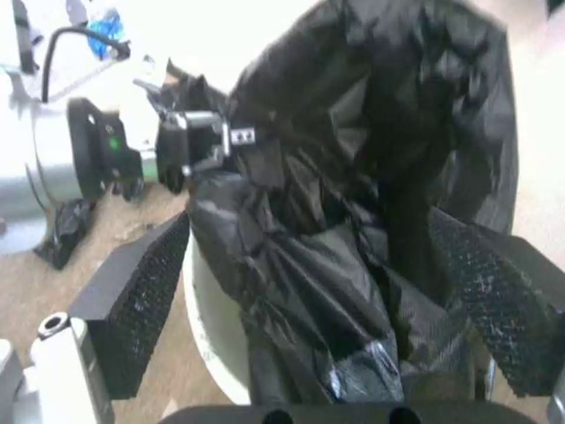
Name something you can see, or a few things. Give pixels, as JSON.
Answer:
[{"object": "trash bin", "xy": [206, 330]}, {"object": "trash bag", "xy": [329, 247]}]

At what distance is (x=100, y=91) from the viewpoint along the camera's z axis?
157.4 centimetres
